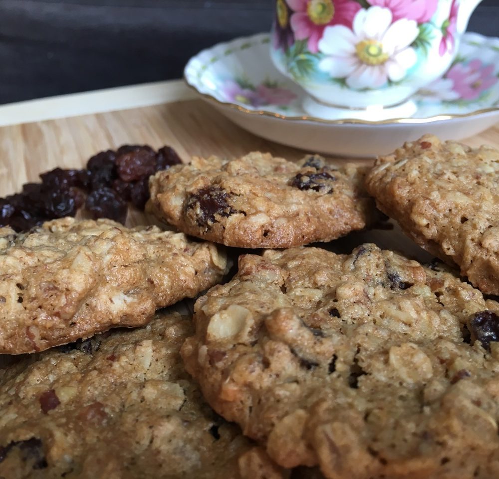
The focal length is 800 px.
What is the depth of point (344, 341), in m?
0.199
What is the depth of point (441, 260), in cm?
23.4
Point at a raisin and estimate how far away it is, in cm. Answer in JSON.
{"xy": [210, 204], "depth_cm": 23.6}
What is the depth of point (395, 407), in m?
0.186
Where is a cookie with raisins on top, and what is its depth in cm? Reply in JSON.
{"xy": [262, 200], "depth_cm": 23.6}
